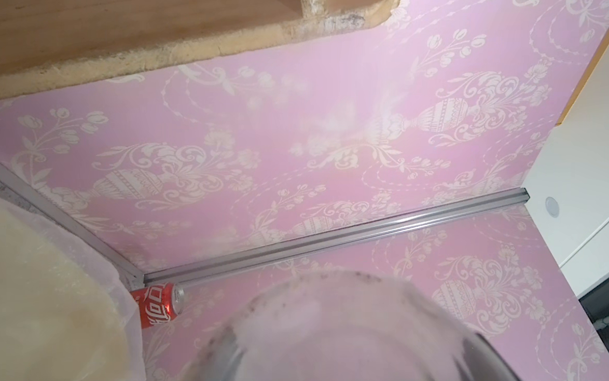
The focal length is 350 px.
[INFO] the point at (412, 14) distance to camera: 44.1 cm
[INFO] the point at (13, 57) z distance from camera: 19.4 cm
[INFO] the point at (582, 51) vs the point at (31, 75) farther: The point at (582, 51)
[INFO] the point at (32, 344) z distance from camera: 23.7 cm
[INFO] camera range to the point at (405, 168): 72.1 cm
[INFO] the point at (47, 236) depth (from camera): 19.8 cm
